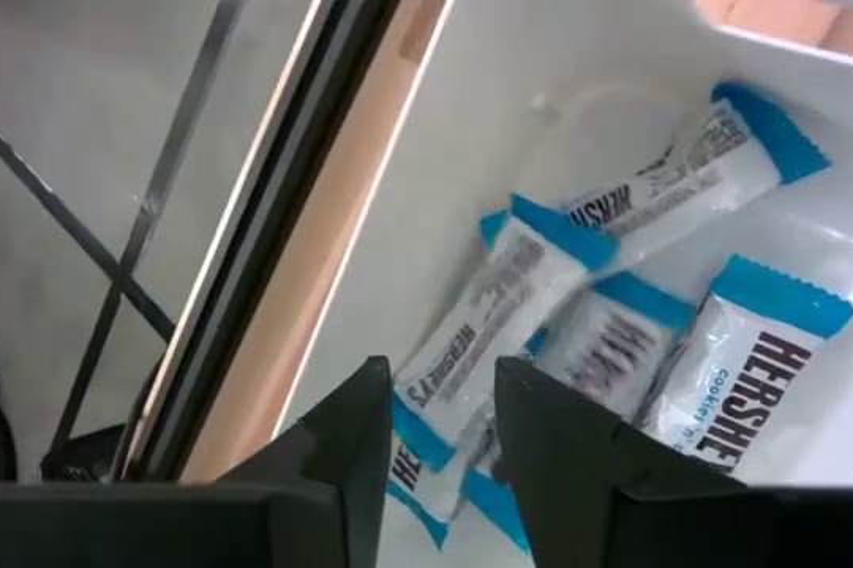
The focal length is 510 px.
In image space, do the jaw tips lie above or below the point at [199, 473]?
Above.

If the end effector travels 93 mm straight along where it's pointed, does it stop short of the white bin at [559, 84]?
No.

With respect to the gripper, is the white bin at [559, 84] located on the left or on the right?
Right.

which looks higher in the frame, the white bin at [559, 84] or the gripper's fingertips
The white bin at [559, 84].

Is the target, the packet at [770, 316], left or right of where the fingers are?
Right.

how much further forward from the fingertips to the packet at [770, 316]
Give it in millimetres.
Approx. 25 mm.

